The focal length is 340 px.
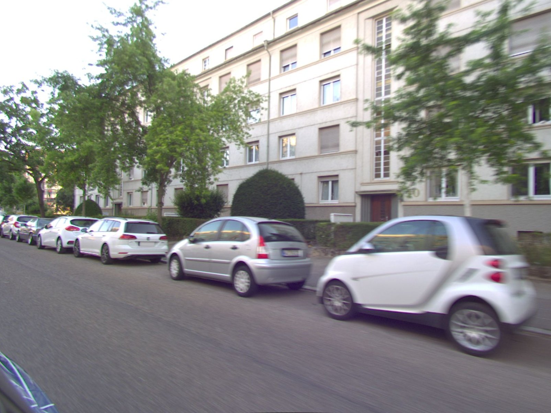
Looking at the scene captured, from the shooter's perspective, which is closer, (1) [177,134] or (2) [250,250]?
(2) [250,250]

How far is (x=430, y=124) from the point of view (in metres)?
9.11

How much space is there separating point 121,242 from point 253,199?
7.36 metres

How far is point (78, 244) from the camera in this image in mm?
12603

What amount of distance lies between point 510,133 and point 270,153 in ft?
59.5

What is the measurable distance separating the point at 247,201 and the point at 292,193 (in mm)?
2348

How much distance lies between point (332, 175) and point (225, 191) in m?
10.7

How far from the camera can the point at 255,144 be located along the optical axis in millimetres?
26091

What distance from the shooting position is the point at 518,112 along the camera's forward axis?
8.42 metres

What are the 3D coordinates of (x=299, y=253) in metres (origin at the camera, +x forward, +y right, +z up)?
(6.76, 0.47, -0.90)

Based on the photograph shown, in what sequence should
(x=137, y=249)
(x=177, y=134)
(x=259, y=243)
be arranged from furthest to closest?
(x=177, y=134)
(x=137, y=249)
(x=259, y=243)

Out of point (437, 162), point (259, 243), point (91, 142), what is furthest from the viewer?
point (91, 142)

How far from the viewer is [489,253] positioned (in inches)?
145

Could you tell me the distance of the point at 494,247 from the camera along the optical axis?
3689 millimetres

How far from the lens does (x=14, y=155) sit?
1379 inches

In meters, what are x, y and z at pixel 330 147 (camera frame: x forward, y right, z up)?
(21.27, 3.43, 3.56)

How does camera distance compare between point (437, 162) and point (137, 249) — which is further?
point (137, 249)

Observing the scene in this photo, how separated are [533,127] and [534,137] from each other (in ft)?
5.88

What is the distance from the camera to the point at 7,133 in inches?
1284

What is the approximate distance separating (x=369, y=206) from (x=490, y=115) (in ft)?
37.1

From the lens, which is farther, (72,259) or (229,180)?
(229,180)

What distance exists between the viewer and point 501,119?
8838 millimetres

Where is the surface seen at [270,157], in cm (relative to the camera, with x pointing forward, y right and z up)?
(2465, -31, 342)
